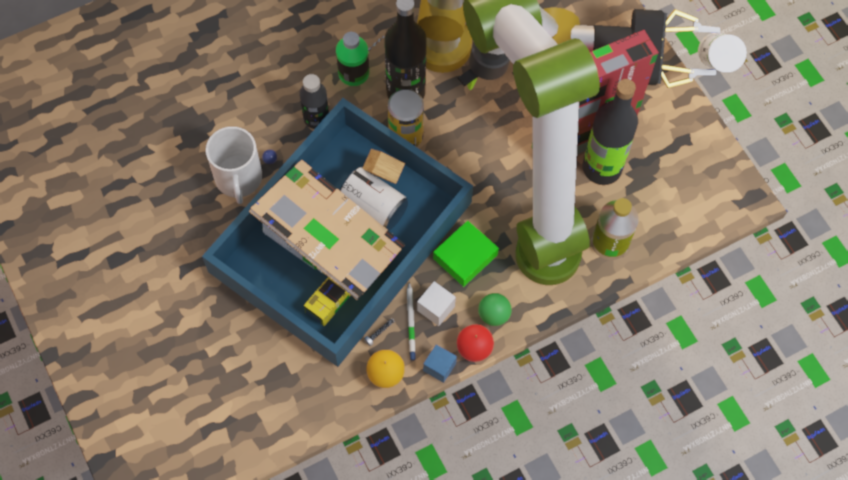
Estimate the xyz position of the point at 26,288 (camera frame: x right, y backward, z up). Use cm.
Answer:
(-71.6, -236.9, -8.7)

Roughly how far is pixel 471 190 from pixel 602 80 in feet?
1.04

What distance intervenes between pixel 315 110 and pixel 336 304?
374 mm

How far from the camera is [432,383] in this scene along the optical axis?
230.5 centimetres

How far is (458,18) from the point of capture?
7.870 ft

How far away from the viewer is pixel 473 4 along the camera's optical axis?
2.07m

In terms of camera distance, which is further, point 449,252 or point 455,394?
point 455,394

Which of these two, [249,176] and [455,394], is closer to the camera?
[249,176]

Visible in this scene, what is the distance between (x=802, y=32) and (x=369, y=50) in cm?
151.5

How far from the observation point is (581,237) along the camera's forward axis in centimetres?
228.6

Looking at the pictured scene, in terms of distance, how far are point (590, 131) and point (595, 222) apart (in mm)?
168

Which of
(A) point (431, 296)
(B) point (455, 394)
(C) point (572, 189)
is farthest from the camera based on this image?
(B) point (455, 394)

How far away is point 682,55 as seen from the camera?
11.572 feet

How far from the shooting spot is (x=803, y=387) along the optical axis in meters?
3.16

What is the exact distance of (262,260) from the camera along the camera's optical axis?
7.846ft

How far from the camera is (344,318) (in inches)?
92.46

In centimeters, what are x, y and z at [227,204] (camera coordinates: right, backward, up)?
(-36.4, -243.8, 6.6)

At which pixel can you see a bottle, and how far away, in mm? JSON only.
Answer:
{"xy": [614, 229], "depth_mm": 2292}
